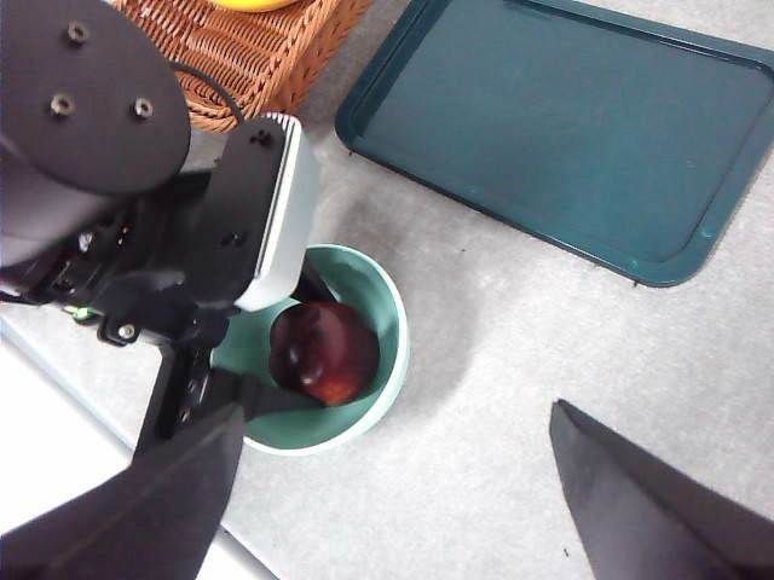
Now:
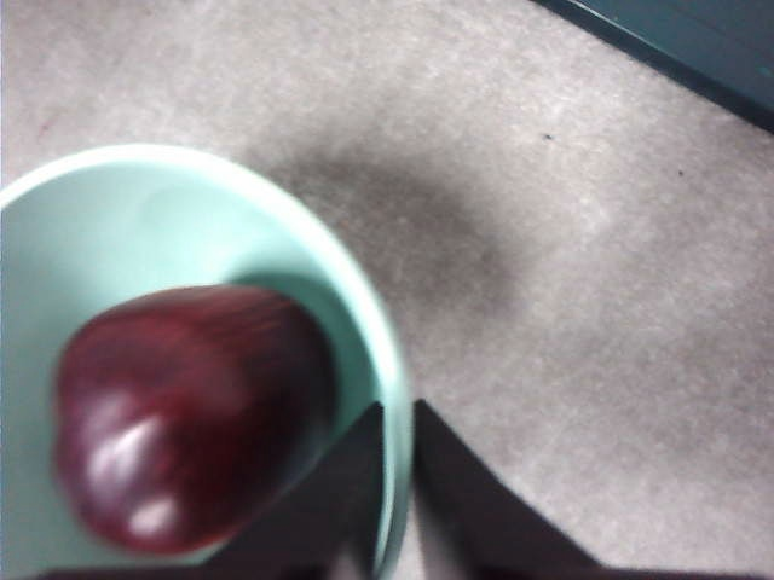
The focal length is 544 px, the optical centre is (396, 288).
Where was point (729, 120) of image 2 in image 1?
[532, 239]
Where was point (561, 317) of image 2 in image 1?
[473, 321]
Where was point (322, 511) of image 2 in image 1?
on the gripper
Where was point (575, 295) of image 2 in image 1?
[478, 311]
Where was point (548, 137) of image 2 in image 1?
[464, 250]
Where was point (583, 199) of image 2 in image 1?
[478, 273]
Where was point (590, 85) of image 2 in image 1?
[479, 230]
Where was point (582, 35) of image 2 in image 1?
[475, 212]
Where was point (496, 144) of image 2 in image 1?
[443, 254]
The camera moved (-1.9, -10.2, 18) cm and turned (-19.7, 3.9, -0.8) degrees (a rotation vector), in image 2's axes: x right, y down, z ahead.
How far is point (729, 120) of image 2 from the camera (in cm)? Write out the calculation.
Same point in image 1: (532, 239)
Lens distortion: small
Without the rotation = (532, 239) rotated by (19.7, -3.9, 0.8) degrees = (506, 40)
Shift in x = 506 - 729 = -223 px
Pixels from centre = 506 - 396 = 110 px
Depth = (focal length * move right - pixels from centre * move ahead) / shift = (544 * (-1.9) - 110 * 18) / (-223) = (-1033.6 - 1980) / (-223) = -3013.6 / (-223) = 13.5 cm
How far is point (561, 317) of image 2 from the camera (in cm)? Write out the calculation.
Same point in image 1: (473, 321)
Lens distortion: small
Without the rotation = (473, 321) rotated by (19.7, -3.9, 0.8) degrees = (438, 131)
Shift in y = 131 - 317 = -186 px
Pixels from centre = 131 - 288 = -157 px
Depth = (focal length * move down - pixels from centre * move ahead) / shift = (544 * (-10.2) - (-157) * 18) / (-186) = (-5548.8 - (-2826)) / (-186) = -2722.8 / (-186) = 14.6 cm
